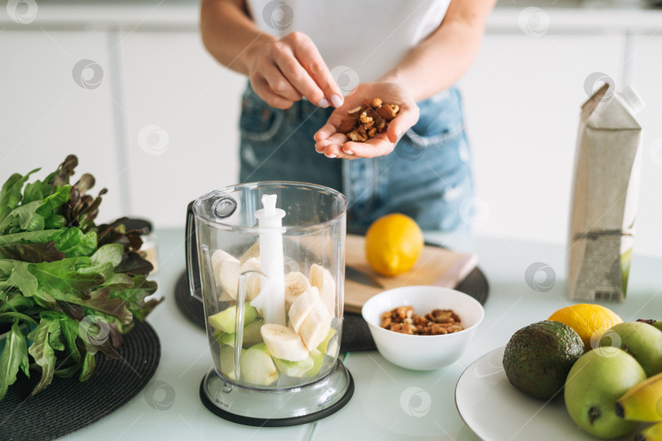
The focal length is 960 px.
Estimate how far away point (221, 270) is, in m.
0.900
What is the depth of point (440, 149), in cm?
140.7
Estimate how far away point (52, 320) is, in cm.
91.4
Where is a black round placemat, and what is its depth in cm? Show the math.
Pixel: (351, 321)
Endpoints: (182, 311), (484, 304)
Span in pixels = sqrt((484 - 182)**2 + (311 - 304)**2) = 302 px
Real span ~ 34.4 cm
Depth = focal length * real span / span in pixels = 960 * 34.4 / 302 = 109.4 cm
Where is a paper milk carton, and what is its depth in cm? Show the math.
Pixel: (605, 197)
Endpoints: (595, 300), (608, 86)
Span in pixels = sqrt((608 - 595)**2 + (300 - 86)**2) = 214 px
Real span ~ 24.2 cm
Depth = focal length * real span / span in pixels = 960 * 24.2 / 214 = 108.6 cm
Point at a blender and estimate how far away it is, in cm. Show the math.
Pixel: (270, 300)
Endpoints: (262, 182), (280, 425)
Span in pixels = sqrt((280 - 262)**2 + (425 - 182)**2) = 244 px
Real span ~ 22.9 cm
Depth = focal length * real span / span in pixels = 960 * 22.9 / 244 = 90.1 cm
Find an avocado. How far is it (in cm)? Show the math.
Pixel: (542, 358)
Endpoints: (515, 386), (570, 327)
Span in pixels = sqrt((570 - 515)**2 + (386 - 327)**2) = 81 px
Real span ~ 7.2 cm
Depth = focal length * real span / span in pixels = 960 * 7.2 / 81 = 85.3 cm
